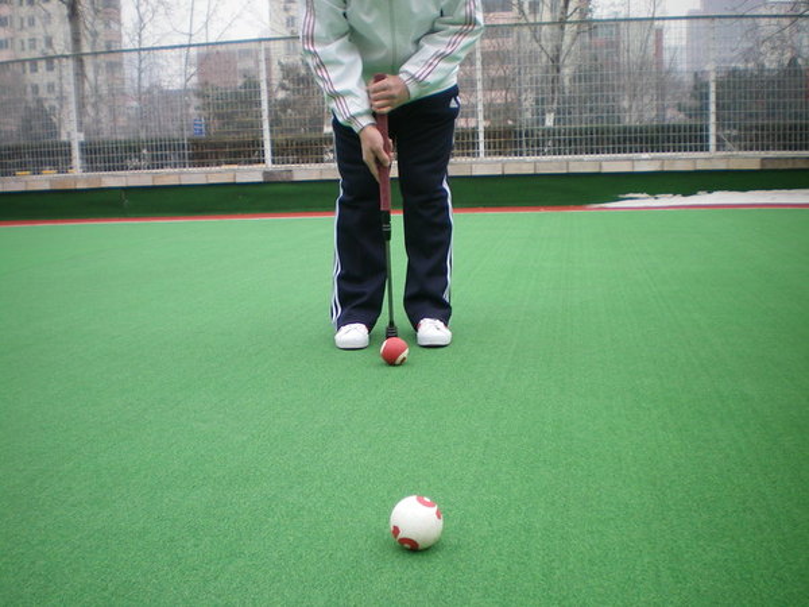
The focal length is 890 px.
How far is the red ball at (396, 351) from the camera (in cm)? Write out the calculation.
Edge pixels: (393, 336), (393, 366)
True size ≈ 7.8 cm
Size in pixels = 366 - 336 = 30 px
Distance = focal length × true size / size in pixels = 890 × 7.8 / 30 = 231.4 cm
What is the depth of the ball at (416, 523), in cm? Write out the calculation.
Edge pixels: (415, 494), (415, 551)
True size ≈ 7.9 cm
Size in pixels = 551 - 494 = 57 px
Distance = focal length × true size / size in pixels = 890 × 7.9 / 57 = 123.4 cm
